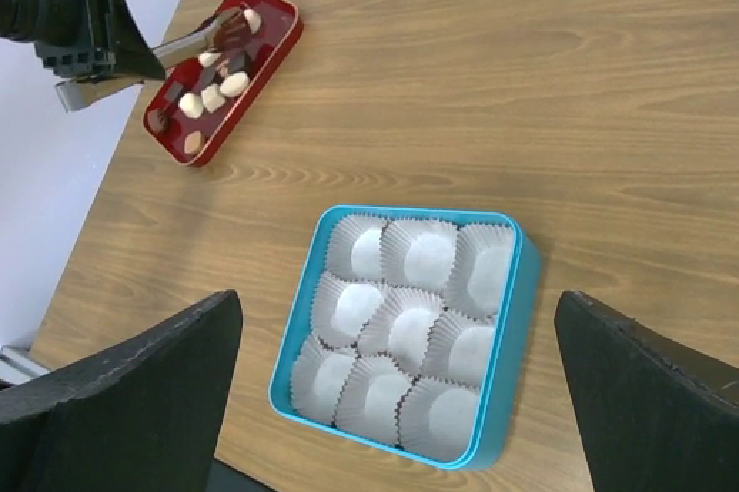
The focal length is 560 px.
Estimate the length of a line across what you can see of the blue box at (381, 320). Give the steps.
Actual size ≈ 19.8 cm
Endpoints: (294, 301), (522, 352)
Size in pixels = √((522 - 294)² + (352 - 301)²) = 234 px
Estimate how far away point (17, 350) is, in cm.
80.0
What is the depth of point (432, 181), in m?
0.515
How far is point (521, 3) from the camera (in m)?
0.528
